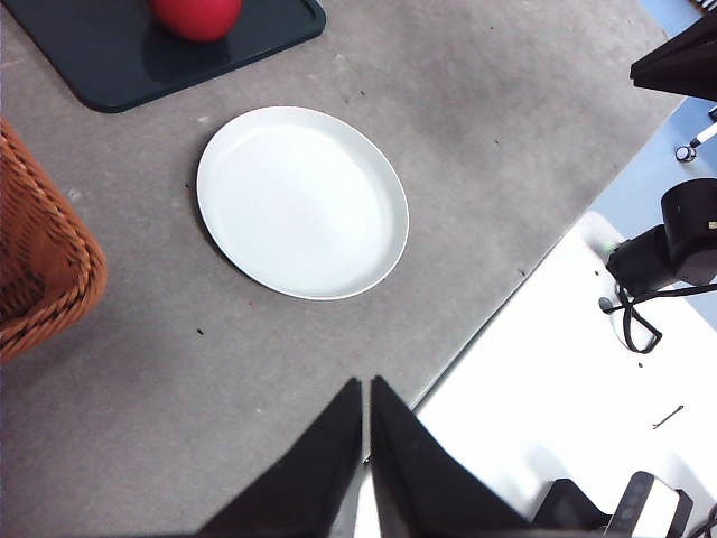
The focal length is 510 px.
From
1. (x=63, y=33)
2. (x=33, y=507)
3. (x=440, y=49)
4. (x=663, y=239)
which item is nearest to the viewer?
(x=33, y=507)

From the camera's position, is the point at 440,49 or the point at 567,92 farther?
the point at 567,92

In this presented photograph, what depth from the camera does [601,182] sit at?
0.63 m

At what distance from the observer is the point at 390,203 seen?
48.0 centimetres

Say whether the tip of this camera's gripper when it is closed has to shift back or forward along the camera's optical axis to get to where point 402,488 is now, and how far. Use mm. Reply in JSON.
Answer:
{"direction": "back", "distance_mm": 45}

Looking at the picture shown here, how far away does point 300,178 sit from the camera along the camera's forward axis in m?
0.46

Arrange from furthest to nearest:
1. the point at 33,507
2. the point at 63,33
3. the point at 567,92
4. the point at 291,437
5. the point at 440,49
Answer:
1. the point at 567,92
2. the point at 440,49
3. the point at 63,33
4. the point at 291,437
5. the point at 33,507

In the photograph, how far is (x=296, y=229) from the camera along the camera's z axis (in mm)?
436

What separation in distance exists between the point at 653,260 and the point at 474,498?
521 millimetres

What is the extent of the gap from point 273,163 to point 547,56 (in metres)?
0.45

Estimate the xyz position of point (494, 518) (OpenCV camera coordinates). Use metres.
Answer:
(0.017, 0.034, 0.069)

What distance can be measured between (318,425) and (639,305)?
0.57 metres

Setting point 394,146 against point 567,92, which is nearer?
point 394,146

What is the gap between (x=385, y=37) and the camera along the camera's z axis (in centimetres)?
58.2

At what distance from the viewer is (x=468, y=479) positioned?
0.259ft

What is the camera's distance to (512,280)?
512 millimetres

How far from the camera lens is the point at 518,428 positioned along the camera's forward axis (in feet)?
1.47

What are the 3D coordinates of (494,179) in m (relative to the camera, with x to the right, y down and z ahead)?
(0.140, -0.099, 0.560)

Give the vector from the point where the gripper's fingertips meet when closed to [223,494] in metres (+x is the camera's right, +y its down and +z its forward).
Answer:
(-0.097, 0.121, 0.219)

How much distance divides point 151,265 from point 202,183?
0.08 metres

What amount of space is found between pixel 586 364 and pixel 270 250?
328 millimetres

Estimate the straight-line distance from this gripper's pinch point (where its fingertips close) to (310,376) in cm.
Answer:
28.1

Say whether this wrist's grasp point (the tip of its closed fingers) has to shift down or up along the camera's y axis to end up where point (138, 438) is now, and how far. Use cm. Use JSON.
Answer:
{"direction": "down", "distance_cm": 8.1}

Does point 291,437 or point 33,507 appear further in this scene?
point 291,437

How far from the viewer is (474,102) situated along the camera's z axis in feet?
1.96

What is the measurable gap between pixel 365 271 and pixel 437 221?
4.22 inches

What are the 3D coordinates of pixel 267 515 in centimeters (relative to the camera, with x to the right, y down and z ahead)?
(-1.4, 3.4, 7.1)
